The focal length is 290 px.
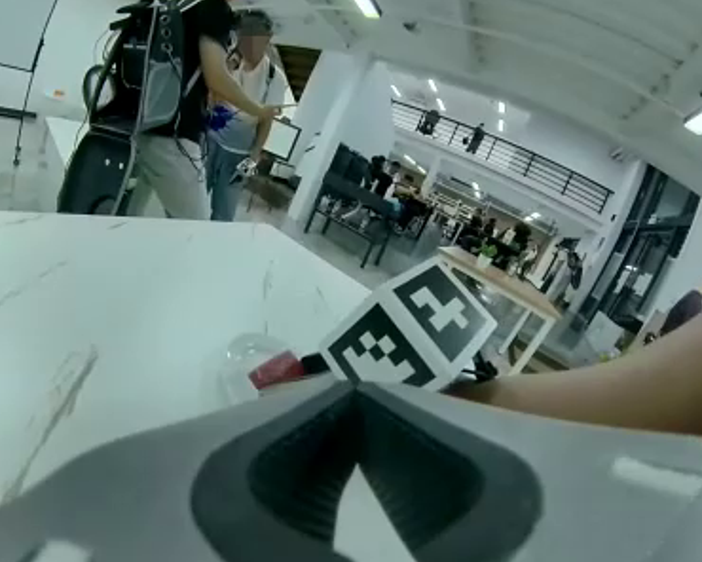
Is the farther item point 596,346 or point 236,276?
point 596,346

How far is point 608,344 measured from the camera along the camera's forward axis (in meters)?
3.316

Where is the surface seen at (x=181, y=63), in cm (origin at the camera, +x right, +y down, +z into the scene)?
(-55.1, -67.5, 67.4)

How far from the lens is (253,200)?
3855 millimetres

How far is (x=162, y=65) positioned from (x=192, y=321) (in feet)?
2.747

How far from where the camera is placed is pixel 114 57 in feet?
1.994

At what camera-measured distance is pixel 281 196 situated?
4415 mm

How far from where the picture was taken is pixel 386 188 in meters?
3.608

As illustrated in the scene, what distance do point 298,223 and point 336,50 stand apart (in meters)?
2.778

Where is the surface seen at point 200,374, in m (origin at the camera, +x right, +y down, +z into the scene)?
(-0.161, 0.105, 0.288)

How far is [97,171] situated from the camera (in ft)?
2.448

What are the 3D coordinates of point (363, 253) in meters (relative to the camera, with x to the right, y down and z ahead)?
(0.168, -0.370, 3.864)

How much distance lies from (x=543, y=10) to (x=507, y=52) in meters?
0.880

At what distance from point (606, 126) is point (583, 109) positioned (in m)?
0.321

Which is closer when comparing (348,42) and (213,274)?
(213,274)

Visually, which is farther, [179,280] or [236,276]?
[236,276]

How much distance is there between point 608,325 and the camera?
348.1cm

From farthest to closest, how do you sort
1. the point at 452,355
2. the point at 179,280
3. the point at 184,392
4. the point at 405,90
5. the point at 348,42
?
the point at 405,90, the point at 348,42, the point at 179,280, the point at 184,392, the point at 452,355

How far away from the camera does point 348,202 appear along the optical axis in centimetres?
372.3

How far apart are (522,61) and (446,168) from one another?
89.09 inches

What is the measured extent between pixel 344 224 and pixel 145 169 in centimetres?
288.2

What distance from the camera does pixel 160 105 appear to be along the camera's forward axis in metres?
0.698

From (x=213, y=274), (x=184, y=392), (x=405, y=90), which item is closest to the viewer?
(x=184, y=392)
